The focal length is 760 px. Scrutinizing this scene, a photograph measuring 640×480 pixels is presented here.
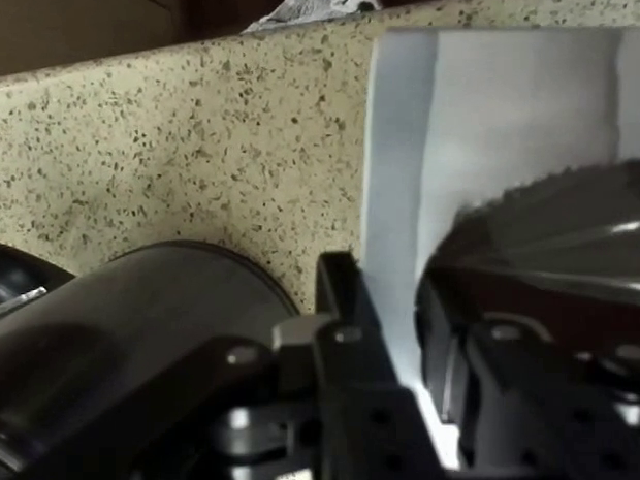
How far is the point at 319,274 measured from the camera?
0.526ft

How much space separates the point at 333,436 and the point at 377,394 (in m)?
0.011

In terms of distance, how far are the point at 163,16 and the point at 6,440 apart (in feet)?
3.355

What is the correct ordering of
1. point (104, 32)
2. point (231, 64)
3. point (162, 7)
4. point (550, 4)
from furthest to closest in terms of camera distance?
1. point (162, 7)
2. point (104, 32)
3. point (231, 64)
4. point (550, 4)

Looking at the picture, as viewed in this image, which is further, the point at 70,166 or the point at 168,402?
the point at 70,166

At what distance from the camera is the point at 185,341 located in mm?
323

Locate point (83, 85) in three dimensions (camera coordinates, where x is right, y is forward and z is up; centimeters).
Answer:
(-13.8, 43.1, 9.1)

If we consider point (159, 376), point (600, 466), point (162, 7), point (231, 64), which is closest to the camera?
point (600, 466)

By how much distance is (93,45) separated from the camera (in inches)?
34.28

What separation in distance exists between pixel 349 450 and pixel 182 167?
352mm

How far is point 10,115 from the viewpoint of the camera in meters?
0.440

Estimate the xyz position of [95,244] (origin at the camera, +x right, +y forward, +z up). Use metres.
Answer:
(-0.134, 0.442, -0.002)

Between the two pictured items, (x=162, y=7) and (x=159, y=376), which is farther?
(x=162, y=7)

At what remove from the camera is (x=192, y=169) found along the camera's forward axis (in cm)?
42.7

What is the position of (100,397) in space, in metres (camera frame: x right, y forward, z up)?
(-0.075, 0.252, -0.054)

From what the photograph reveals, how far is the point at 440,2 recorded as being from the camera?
402 millimetres

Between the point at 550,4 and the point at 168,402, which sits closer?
the point at 168,402

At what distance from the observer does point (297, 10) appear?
53.7 cm

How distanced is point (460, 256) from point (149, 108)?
0.951 ft

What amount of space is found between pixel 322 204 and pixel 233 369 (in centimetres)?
30.6

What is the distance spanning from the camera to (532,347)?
130 mm

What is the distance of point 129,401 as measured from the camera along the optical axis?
0.108 metres
